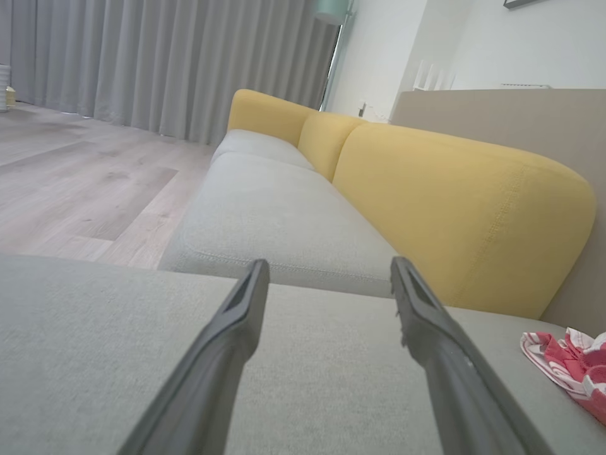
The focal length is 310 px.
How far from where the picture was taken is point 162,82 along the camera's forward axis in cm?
336.6

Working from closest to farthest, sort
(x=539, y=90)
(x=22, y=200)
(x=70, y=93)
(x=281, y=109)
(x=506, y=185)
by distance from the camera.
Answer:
(x=506, y=185)
(x=539, y=90)
(x=22, y=200)
(x=281, y=109)
(x=70, y=93)

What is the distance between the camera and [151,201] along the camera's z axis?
5.352 feet

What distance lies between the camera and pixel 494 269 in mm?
636

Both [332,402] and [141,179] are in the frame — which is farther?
[141,179]

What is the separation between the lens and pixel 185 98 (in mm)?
3441

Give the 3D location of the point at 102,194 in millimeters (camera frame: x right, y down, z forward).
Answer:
(-973, -157, 1568)

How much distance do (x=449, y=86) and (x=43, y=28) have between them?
145.21 inches

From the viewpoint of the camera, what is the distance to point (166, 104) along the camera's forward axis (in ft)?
11.230

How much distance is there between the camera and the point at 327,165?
1.790 metres

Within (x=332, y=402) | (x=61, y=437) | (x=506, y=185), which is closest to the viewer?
(x=61, y=437)

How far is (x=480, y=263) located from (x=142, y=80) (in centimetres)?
371.3

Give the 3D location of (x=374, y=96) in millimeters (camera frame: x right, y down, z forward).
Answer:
(501, -915, 2156)

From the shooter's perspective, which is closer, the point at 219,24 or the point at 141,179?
the point at 141,179

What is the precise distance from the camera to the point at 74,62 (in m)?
3.171

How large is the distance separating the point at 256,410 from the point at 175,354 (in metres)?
0.092

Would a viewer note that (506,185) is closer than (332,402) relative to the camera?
No

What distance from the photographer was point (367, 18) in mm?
2641

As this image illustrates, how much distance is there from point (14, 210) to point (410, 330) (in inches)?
63.02

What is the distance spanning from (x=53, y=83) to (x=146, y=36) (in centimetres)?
103.0

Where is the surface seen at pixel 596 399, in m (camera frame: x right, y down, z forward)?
(0.326, 0.192, 0.297)

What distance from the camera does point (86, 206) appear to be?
139.0 cm

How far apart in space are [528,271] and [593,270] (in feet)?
0.605
